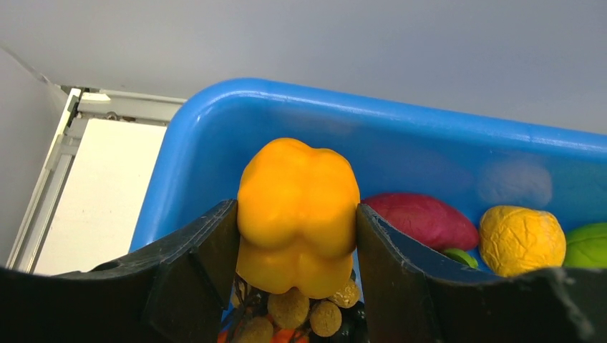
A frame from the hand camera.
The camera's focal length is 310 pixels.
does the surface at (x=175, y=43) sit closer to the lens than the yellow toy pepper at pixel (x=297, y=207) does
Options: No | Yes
No
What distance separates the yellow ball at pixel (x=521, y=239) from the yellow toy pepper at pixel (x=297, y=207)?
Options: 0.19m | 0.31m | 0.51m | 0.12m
0.19m
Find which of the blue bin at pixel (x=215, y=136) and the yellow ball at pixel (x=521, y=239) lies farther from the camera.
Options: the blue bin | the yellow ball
the yellow ball
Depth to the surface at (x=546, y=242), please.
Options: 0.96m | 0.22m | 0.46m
0.22m
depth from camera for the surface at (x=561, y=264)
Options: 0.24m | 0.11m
0.24m
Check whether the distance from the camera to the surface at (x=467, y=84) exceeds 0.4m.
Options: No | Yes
No
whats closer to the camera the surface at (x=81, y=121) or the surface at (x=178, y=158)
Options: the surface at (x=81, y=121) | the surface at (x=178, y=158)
the surface at (x=178, y=158)
